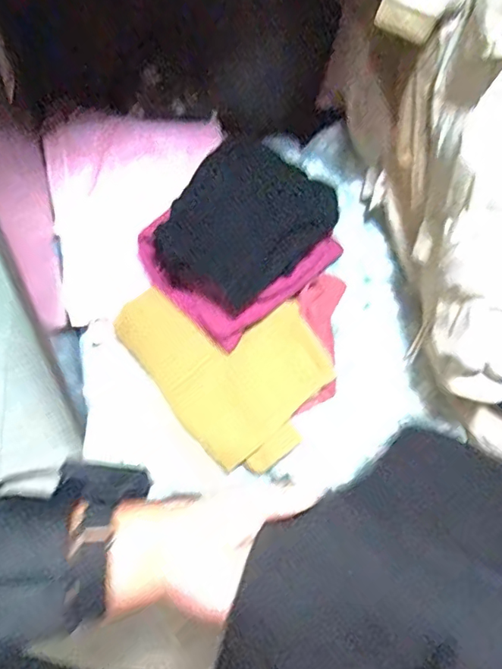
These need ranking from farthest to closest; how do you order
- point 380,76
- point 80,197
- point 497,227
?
point 80,197 → point 380,76 → point 497,227

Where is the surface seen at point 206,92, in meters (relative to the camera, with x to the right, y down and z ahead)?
(-0.091, -0.494, 1.065)

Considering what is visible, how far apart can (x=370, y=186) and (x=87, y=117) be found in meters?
0.538

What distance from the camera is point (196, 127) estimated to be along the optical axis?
1.014 meters

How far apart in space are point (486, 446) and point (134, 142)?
0.833m

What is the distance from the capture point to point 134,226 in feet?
3.413

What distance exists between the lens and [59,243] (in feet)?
3.117

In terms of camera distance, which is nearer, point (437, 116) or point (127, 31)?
point (437, 116)

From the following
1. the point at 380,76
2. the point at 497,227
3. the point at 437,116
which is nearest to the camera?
the point at 497,227

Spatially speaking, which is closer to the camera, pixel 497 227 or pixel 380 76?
pixel 497 227

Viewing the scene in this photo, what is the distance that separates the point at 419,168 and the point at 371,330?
0.312 meters

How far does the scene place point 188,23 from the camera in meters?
0.931

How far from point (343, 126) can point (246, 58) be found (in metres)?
0.239

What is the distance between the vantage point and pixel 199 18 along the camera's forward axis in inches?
36.85

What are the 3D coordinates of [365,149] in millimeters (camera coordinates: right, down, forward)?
(220, -356, 1004)

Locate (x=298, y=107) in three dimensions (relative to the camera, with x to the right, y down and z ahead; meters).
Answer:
(0.104, -0.501, 1.146)

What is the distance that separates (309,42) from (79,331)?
2.456 feet

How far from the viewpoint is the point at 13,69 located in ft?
2.431

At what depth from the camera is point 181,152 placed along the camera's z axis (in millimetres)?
1005

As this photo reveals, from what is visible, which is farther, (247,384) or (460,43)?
(247,384)

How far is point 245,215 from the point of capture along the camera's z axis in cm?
81.4

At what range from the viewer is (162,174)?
1007 mm

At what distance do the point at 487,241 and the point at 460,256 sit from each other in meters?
0.040
